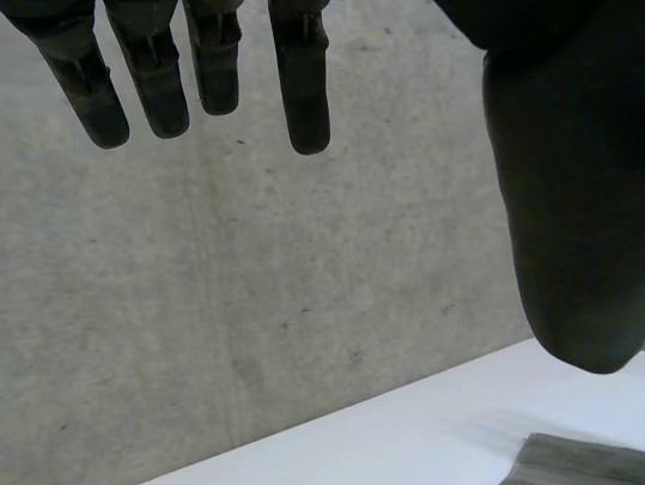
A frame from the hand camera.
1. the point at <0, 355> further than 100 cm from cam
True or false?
false
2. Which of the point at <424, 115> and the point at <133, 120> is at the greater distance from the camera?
Of the point at <424, 115> and the point at <133, 120>, the more distant from the viewpoint is the point at <424, 115>.
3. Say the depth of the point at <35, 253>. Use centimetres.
Looking through the camera, the point at <35, 253> is about 53.8 cm away.
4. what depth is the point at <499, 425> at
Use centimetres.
Measured from the camera, the point at <499, 425> is 61.5 cm away.
